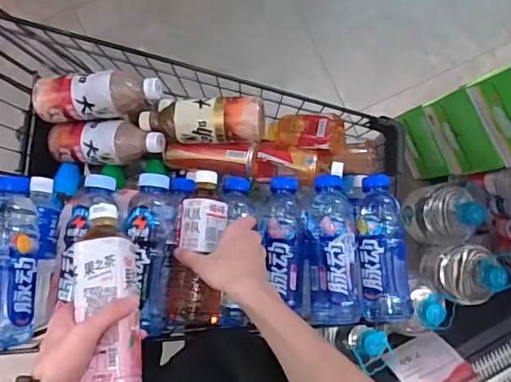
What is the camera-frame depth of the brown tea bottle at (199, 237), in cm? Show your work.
Edge pixels: (204, 170), (192, 325)
Actual span across the view ≈ 21.3 cm
Apparent span = √((204 - 192)² + (325 - 170)²) = 155 px
Focal length ≈ 490 px
Depth = focal length · actual span / apparent span = 490 · 21.3 / 155 = 67.3 cm
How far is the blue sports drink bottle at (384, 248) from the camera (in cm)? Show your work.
Edge pixels: (377, 174), (388, 323)
Actual span across the view ≈ 21.6 cm
Apparent span = √((388 - 377)² + (323 - 174)²) = 149 px
Depth = focal length · actual span / apparent span = 490 · 21.6 / 149 = 71.0 cm
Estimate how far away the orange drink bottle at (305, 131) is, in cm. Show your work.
Edge pixels: (268, 125), (345, 138)
Actual span across the view ≈ 12.0 cm
Apparent span = √((345 - 268)² + (138 - 125)²) = 78 px
Depth = focal length · actual span / apparent span = 490 · 12.0 / 78 = 75.4 cm
